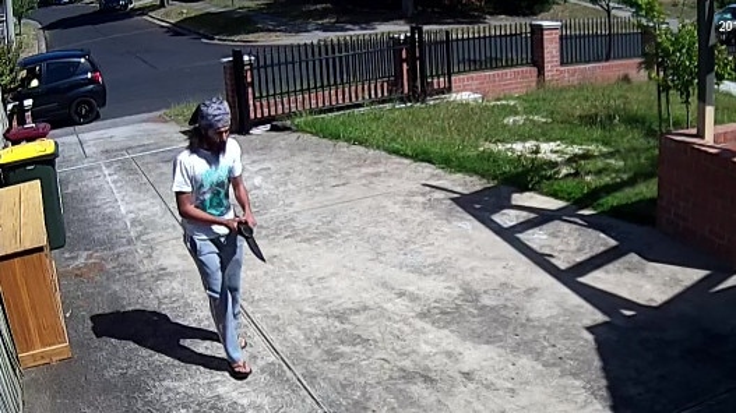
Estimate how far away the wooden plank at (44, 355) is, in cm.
623.4
